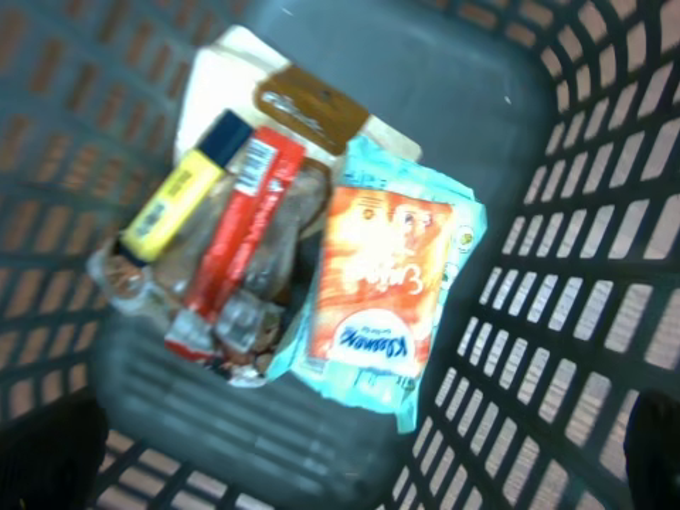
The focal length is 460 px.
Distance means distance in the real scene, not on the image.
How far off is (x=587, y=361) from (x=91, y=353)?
0.310 m

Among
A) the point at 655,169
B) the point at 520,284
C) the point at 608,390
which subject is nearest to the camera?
the point at 608,390

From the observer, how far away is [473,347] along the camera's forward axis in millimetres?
281

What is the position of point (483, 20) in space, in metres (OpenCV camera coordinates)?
(0.095, -0.154, 0.300)

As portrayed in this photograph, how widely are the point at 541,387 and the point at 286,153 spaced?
0.630ft

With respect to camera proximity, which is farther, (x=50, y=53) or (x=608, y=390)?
(x=50, y=53)

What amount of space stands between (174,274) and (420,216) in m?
0.177

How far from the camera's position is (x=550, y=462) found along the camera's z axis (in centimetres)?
16.9

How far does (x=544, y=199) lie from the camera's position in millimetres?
274

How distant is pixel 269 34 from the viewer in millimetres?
329

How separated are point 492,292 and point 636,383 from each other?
146mm

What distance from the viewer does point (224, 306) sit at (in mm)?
295

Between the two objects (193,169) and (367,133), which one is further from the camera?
(367,133)

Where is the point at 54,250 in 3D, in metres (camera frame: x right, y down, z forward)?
(-0.158, -0.003, 0.255)

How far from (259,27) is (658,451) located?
0.334 m

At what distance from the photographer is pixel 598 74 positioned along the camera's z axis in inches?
9.91

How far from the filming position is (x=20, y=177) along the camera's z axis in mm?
213

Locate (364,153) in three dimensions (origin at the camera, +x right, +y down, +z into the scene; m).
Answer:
(0.012, -0.049, 0.224)

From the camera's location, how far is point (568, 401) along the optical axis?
0.569 ft

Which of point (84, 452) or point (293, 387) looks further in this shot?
point (293, 387)

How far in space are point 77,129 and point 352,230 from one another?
0.152m

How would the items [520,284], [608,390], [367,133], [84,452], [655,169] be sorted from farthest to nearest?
1. [367,133]
2. [520,284]
3. [655,169]
4. [608,390]
5. [84,452]

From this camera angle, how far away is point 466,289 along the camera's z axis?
320mm
